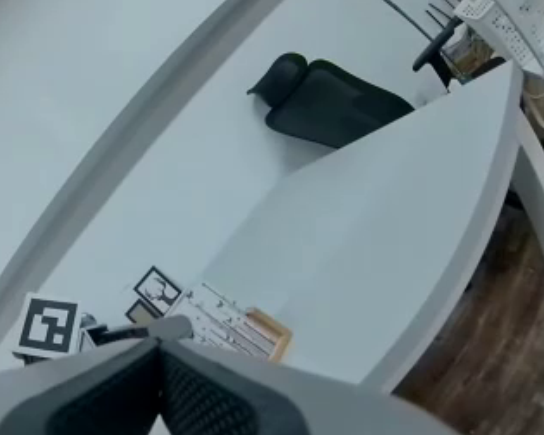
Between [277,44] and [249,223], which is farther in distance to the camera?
[277,44]

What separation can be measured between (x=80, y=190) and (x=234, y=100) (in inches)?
32.33

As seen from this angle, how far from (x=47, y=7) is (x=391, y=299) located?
5.500ft

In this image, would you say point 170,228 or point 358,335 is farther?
point 170,228

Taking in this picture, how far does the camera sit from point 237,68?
1.13 metres

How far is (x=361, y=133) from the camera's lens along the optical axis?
1014mm

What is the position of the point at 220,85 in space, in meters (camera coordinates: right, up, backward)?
(-0.205, 0.606, -1.114)

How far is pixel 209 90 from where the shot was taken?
43.44 inches

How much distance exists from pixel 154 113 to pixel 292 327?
107.7 cm

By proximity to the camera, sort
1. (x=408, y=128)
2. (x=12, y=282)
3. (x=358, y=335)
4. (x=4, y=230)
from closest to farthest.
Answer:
(x=358, y=335) → (x=408, y=128) → (x=4, y=230) → (x=12, y=282)

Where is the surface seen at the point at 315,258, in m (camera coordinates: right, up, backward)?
(0.069, -0.064, -0.432)

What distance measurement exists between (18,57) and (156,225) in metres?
1.09

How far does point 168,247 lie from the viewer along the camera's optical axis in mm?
1069

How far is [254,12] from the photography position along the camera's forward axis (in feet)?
3.78

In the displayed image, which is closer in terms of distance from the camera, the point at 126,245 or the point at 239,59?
the point at 126,245

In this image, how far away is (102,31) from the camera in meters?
0.84

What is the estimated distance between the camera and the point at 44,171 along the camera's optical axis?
0.79m

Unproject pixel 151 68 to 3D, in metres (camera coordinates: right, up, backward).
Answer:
(-0.454, 0.629, -0.906)

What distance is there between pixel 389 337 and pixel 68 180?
112.3cm

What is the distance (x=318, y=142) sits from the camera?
0.99m

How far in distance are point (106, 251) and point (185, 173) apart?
51.1cm

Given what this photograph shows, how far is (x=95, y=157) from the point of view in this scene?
36.28 inches

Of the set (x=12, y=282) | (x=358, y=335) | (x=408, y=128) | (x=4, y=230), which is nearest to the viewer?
(x=358, y=335)
